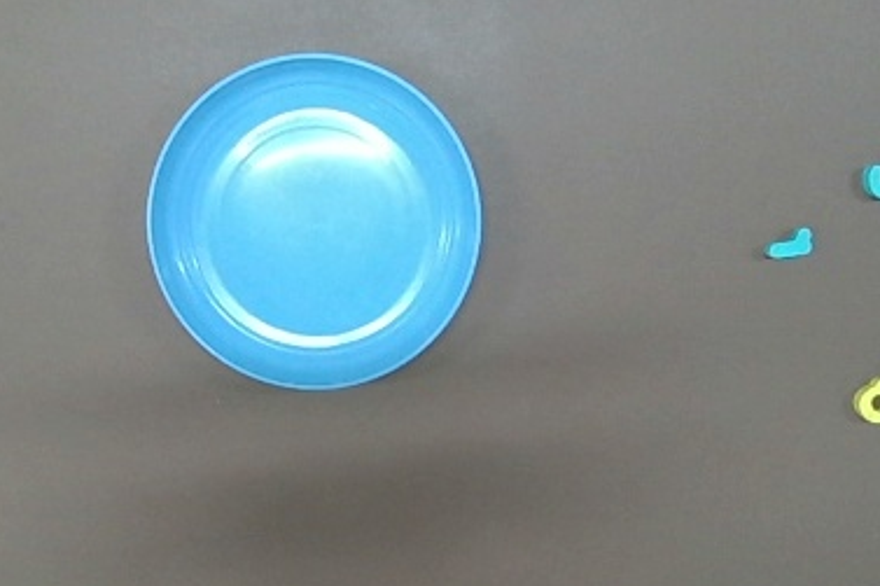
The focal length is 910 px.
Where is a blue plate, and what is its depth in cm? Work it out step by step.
Location: (316, 220)
Edge pixels: (145, 222), (482, 222)
Size in pixels = 482 - 145 = 337 px
Real size ≈ 19.9 cm
Distance from the camera = focal length · real size / size in pixels = 910 · 19.9 / 337 = 53.7 cm
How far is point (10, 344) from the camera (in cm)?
57.8
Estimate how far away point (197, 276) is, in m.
0.55
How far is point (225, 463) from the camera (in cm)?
58.6
